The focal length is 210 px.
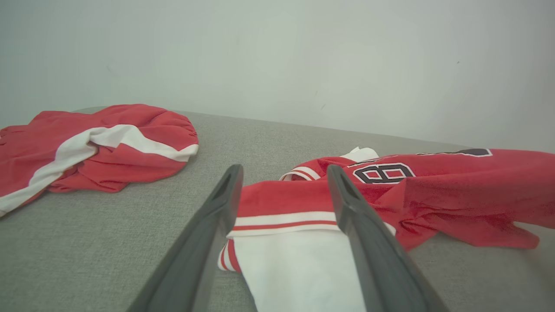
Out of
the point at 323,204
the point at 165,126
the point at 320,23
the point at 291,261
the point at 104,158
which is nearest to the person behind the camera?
the point at 291,261

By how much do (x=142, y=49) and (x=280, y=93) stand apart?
0.368 metres

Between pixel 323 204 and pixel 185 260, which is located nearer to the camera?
pixel 185 260

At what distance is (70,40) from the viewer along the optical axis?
1.578ft

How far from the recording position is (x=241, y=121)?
43.8cm

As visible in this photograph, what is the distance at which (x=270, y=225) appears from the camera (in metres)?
0.183

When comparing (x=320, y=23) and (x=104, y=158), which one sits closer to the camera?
(x=104, y=158)

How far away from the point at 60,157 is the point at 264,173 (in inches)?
8.73

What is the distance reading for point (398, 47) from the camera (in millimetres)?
566

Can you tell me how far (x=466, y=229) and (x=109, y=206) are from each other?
1.256 ft

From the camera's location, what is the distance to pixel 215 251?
7.4 centimetres

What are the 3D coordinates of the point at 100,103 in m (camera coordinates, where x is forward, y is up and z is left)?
(0.564, 0.172, 0.494)

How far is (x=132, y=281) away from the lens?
15.9 centimetres

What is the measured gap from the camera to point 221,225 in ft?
0.267

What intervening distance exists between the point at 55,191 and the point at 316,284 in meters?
0.269

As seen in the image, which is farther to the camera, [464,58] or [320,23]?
[464,58]

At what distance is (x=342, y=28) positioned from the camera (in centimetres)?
53.0

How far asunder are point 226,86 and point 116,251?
1.633 ft

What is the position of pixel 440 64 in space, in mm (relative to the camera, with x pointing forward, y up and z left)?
(599, 299, -487)

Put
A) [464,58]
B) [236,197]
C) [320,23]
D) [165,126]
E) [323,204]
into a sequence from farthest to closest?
[464,58] → [320,23] → [165,126] → [323,204] → [236,197]

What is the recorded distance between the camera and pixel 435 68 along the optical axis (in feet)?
1.980

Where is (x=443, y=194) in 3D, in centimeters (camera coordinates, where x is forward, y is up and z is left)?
(20.1, -2.9, -16.5)

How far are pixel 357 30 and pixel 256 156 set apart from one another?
47.3 centimetres
